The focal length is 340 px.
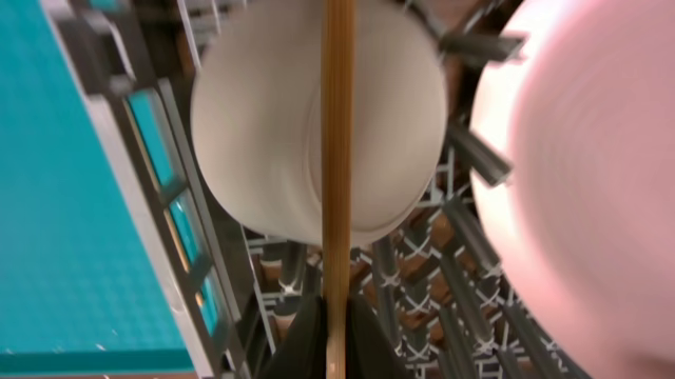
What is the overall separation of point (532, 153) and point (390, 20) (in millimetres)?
150

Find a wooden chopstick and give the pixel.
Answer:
(335, 158)

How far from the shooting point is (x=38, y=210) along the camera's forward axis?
261 mm

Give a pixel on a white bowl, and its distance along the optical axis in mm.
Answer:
(265, 126), 118 mm

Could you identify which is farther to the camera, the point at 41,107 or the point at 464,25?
the point at 41,107

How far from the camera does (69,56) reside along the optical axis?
0.401 feet

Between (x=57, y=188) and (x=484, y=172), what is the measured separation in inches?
11.57

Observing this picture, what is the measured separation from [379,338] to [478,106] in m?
0.167

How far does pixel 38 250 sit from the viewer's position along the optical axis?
0.908 feet

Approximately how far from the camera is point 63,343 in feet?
1.058

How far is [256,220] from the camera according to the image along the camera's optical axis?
0.145 metres

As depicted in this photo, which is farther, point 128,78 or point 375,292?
point 375,292

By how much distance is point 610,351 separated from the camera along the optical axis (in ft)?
0.799

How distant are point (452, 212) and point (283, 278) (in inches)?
4.86

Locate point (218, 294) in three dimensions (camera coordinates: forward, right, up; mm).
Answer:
(209, -71, -65)

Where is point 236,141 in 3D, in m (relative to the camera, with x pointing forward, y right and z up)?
(0.123, -0.035, 0.017)

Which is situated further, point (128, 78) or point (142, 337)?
point (142, 337)

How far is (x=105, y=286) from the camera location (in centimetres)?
29.3

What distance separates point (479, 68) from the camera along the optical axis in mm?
208
